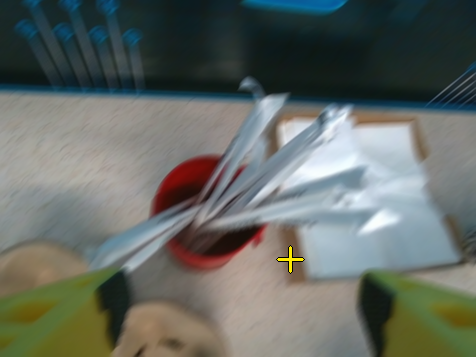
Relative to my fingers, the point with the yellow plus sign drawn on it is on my right.
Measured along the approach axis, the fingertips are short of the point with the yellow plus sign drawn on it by nineteen centimetres.
